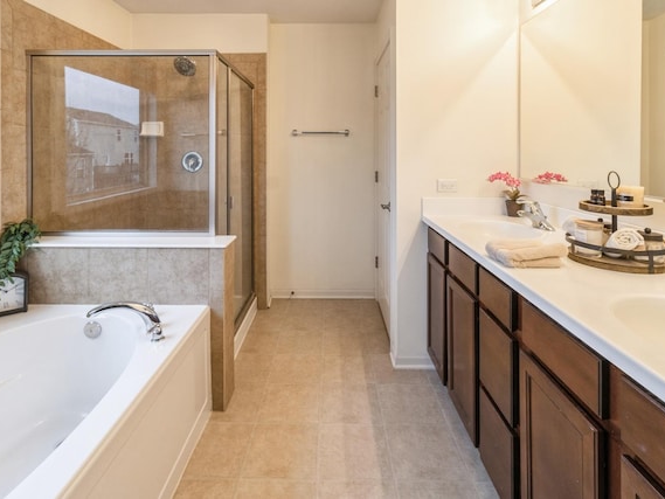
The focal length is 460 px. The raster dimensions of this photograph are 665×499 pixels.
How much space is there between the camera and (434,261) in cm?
249

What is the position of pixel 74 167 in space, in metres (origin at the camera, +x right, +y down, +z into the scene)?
(-1.44, -0.45, 2.54)

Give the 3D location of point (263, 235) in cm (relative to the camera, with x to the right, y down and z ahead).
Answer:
(-59, -12, 395)

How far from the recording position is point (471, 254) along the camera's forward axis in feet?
5.88

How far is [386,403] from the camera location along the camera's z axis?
237cm

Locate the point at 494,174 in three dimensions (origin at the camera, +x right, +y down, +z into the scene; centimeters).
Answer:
(92, -42, 262)

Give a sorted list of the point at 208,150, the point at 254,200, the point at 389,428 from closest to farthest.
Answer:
the point at 389,428 → the point at 208,150 → the point at 254,200

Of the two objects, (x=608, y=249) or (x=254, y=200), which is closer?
(x=608, y=249)

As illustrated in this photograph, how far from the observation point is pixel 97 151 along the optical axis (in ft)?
8.65

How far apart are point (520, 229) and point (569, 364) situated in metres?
1.28

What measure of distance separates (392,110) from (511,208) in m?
0.90

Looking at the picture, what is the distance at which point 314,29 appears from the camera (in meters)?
4.01

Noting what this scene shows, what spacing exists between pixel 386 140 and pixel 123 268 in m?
2.03

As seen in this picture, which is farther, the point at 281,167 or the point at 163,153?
the point at 281,167

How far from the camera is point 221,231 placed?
266 cm

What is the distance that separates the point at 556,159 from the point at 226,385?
1.97 m

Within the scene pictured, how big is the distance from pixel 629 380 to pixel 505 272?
614mm

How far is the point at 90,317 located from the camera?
2.00 meters

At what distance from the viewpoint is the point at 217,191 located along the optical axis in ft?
8.61

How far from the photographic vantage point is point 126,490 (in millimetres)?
1268

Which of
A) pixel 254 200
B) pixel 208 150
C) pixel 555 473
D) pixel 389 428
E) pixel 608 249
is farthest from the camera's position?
pixel 254 200

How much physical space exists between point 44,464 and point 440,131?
92.2 inches

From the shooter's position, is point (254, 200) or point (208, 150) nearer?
point (208, 150)
